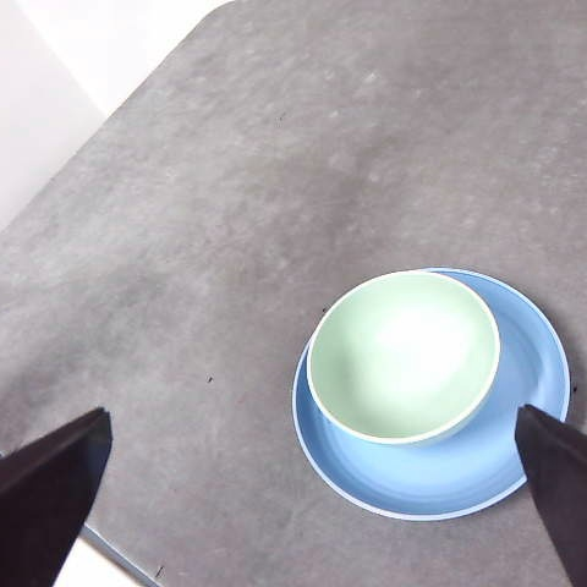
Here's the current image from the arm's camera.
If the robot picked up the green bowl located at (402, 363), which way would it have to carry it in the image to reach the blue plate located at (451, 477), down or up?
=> down
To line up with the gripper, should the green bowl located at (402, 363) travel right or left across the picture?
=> left
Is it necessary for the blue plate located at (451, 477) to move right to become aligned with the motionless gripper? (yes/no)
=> No.
